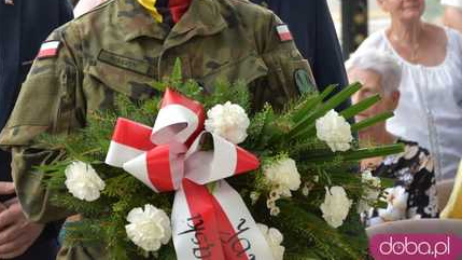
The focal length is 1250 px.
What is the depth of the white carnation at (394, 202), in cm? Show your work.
Endpoints: (393, 187), (392, 221)
Physical size ≈ 13.2 cm
Size in the image = sqrt((393 - 392)^2 + (221 - 187)^2) = 34 px
Distance = focal length * physical size / size in the image = 1250 * 13.2 / 34 = 485.3 cm
